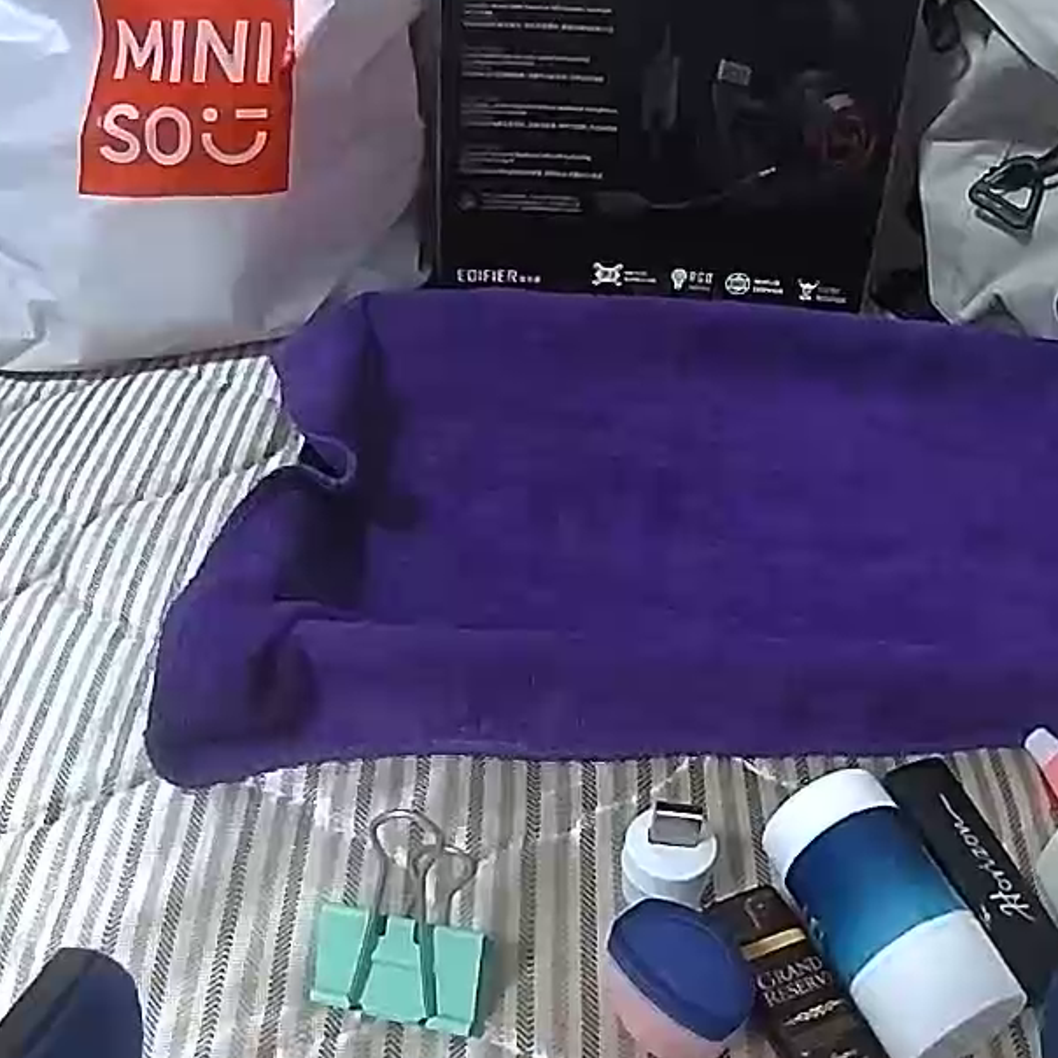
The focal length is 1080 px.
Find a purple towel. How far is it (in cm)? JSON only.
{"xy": [715, 522], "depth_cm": 38.5}
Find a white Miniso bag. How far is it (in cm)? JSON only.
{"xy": [174, 28], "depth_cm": 33.4}
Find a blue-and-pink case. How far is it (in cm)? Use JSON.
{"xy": [673, 978], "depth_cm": 22.6}
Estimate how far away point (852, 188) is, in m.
0.461
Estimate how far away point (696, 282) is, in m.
0.498
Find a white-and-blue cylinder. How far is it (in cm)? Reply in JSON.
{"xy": [881, 916], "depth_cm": 24.2}
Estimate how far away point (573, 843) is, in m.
0.291
